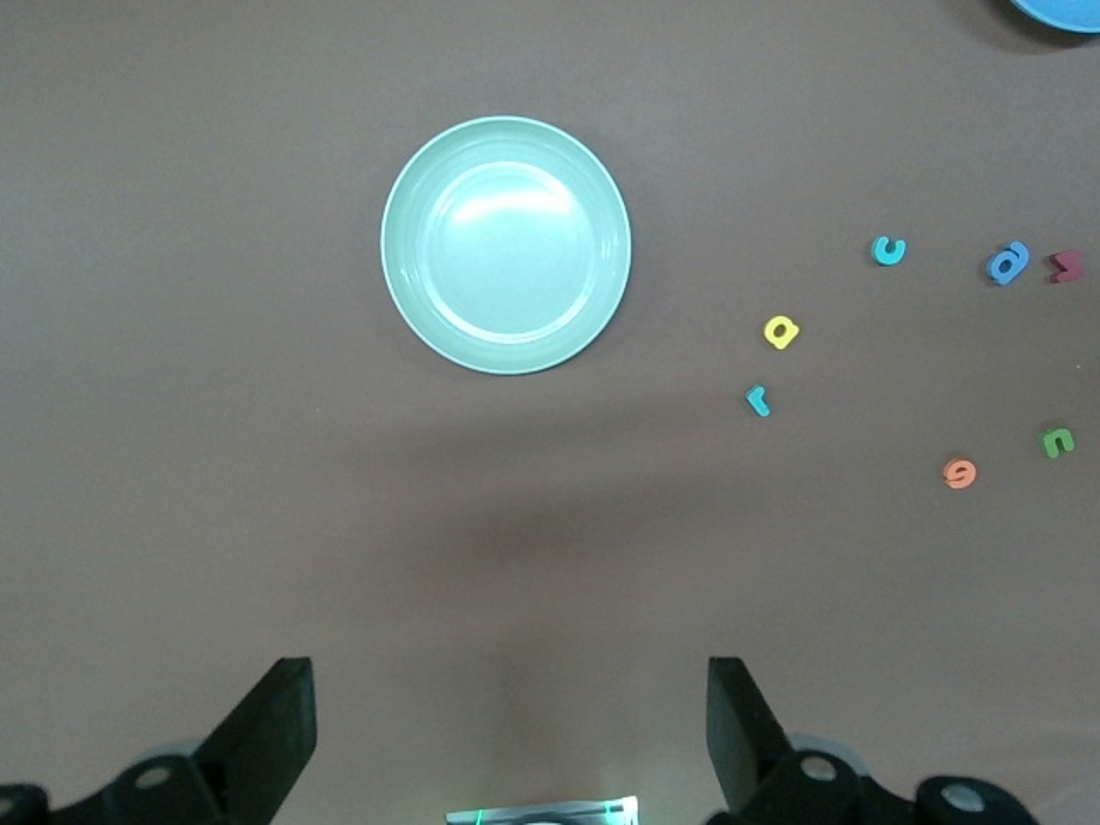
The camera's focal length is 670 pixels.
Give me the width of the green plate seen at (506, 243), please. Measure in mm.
Maybe 197 mm.

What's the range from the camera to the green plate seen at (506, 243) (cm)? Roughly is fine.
54 cm.

